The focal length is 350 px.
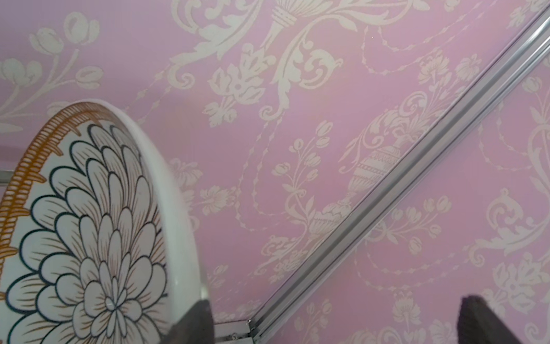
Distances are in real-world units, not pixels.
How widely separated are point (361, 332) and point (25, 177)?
513mm

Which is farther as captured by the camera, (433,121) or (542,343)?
(433,121)

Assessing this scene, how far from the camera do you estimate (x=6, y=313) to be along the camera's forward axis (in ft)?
0.842

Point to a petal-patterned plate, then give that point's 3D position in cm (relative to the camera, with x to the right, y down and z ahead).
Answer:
(86,273), at (-11.1, 5.4, 24.8)

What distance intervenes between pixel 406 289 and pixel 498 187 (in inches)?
7.92

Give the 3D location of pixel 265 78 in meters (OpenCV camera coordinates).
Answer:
(-0.008, -0.090, 0.353)

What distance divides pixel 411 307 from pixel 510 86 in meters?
0.338

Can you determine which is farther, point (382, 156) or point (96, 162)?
point (382, 156)

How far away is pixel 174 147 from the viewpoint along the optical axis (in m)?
0.383

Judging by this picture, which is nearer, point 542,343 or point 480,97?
point 542,343

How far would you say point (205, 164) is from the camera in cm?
41.3

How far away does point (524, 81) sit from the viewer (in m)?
0.435

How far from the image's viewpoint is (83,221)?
244 millimetres

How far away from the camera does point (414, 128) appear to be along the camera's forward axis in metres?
0.495

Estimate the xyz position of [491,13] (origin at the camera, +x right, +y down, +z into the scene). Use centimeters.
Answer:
(26.8, -18.3, 37.6)

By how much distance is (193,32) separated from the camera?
29.9cm

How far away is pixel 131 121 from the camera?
0.526 ft

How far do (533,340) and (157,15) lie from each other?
51.9 centimetres
